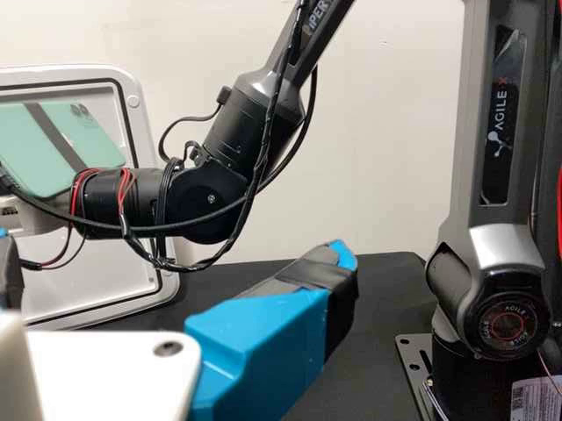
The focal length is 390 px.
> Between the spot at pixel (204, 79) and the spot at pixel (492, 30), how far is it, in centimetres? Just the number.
51.7
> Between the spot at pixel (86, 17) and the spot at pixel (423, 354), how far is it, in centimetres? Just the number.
69.9
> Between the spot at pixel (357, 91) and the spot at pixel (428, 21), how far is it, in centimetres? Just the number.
16.0
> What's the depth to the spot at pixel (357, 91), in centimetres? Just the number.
69.6
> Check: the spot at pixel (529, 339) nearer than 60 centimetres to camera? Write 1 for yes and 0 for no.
1
